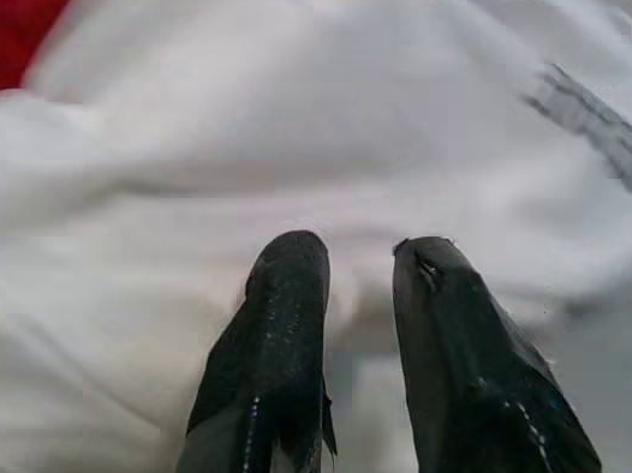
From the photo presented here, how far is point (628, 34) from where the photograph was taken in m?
0.177

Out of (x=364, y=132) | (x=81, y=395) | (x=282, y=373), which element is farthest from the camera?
(x=364, y=132)

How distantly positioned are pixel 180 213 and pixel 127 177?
0.051 ft

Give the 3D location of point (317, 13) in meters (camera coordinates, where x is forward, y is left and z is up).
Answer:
(0.131, -0.001, 0.061)

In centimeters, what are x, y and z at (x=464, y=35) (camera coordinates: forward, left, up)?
(14.7, -4.6, 6.2)

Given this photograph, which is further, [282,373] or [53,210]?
[53,210]

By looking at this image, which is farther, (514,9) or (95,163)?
(514,9)

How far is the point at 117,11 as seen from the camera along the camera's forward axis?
158mm

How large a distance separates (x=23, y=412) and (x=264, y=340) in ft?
0.189

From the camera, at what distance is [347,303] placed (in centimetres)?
11.3

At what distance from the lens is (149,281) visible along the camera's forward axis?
0.109m

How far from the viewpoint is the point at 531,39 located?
163 mm

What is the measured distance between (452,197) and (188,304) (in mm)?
78

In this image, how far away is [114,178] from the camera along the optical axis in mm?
118

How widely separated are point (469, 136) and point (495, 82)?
22mm

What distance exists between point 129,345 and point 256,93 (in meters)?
0.067

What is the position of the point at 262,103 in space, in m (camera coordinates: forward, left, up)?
(0.122, 0.013, 0.033)

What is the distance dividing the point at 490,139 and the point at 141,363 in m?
0.115

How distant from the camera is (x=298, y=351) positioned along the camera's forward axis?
0.066m

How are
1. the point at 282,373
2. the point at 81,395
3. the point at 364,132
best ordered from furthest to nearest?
the point at 364,132 > the point at 81,395 > the point at 282,373

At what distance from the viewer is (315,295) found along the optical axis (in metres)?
0.076

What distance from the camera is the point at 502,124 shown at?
5.88 inches
